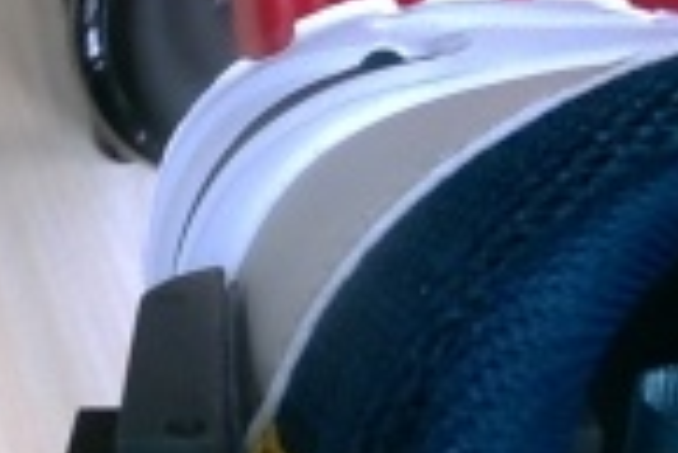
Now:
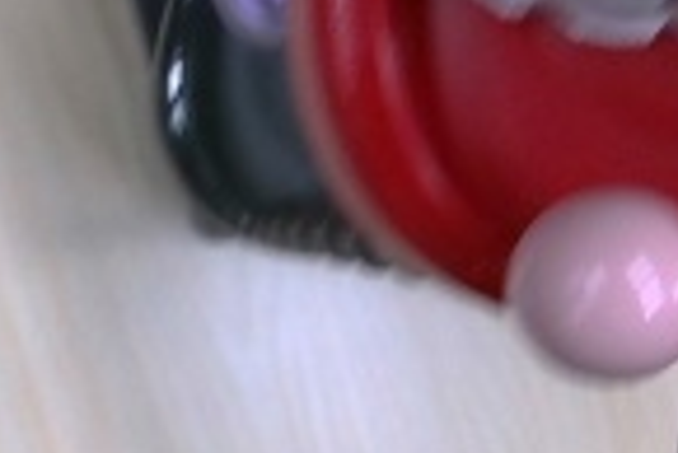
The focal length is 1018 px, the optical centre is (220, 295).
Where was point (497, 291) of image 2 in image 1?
moved
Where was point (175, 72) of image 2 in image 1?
out of view
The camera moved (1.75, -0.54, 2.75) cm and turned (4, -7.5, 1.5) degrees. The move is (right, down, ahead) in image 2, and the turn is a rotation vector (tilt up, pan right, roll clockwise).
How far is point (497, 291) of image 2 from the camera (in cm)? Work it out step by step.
Match in image 1: it moved, so can't triangulate
Estimated depth ≈ 17.5 cm
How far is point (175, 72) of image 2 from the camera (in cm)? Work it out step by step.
Match in image 1: out of view, so can't triangulate
Estimated depth ≈ 37.9 cm
